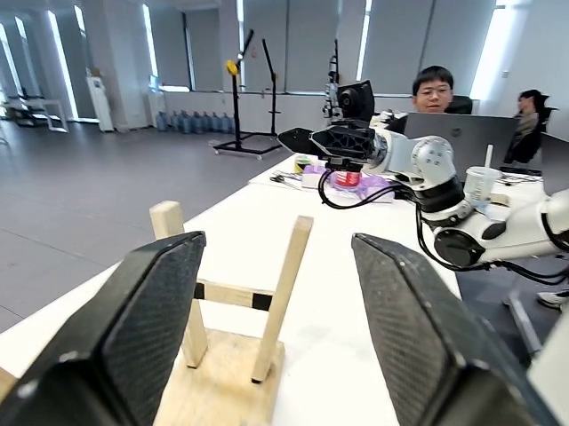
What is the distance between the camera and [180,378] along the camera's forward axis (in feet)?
0.985

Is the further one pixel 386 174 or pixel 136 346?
pixel 386 174

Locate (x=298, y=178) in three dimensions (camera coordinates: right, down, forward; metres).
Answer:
(0.054, -0.181, 1.012)

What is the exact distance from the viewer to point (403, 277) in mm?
64

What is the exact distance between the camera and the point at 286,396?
0.316 meters

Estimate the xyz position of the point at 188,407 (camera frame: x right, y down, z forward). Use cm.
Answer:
(-9.6, 18.5, 27.5)

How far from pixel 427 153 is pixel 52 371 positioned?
16.07 inches

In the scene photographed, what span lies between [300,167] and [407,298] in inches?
40.35

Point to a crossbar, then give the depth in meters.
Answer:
(234, 294), 0.261 meters

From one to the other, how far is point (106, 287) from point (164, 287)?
13 mm

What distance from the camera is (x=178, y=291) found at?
7.8 cm

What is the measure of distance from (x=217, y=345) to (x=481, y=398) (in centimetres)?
34.1

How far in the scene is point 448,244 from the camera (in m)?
0.393

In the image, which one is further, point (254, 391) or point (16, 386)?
point (254, 391)

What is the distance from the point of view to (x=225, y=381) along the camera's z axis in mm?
302

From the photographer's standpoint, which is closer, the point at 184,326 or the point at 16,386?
the point at 16,386

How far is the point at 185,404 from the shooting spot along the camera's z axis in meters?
0.278

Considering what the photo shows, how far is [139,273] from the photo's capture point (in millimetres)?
65
